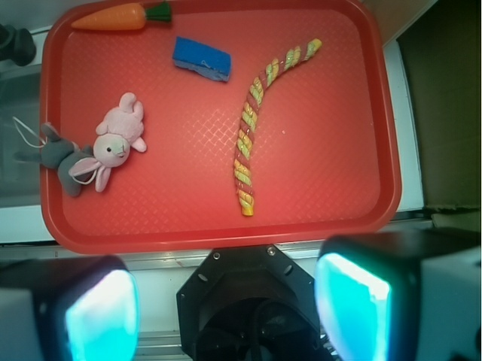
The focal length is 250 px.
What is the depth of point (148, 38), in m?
0.293
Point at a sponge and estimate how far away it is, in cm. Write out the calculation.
Pixel: (201, 57)
Opposite edges: (174, 50), (230, 70)
Apparent size = √((230 − 174)² + (70 − 50)²) = 59 px
True size ≈ 6.8 cm
Distance = focal length × true size / apparent size = 250 × 6.8 / 59 = 28.8 cm
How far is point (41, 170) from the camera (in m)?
0.267
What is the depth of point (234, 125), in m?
0.287
